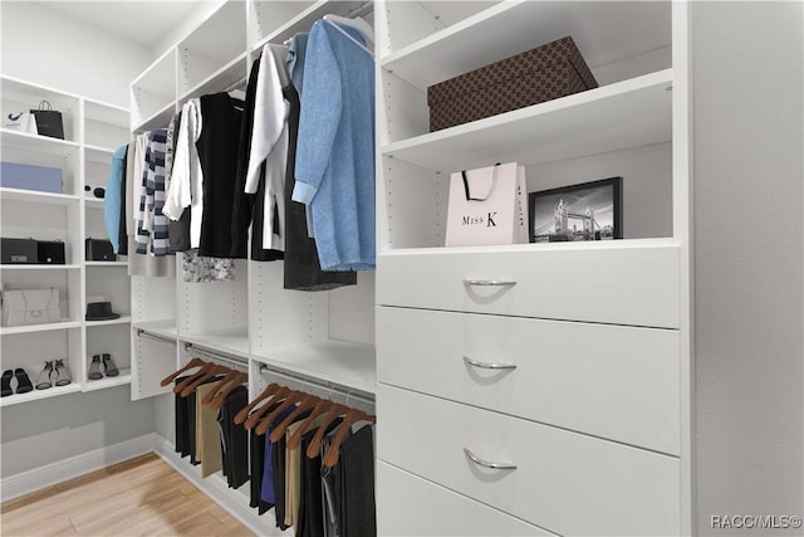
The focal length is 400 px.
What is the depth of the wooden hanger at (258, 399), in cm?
158.4
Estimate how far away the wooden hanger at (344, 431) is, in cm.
130.1
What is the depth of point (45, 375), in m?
2.385
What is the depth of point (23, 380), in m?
2.283
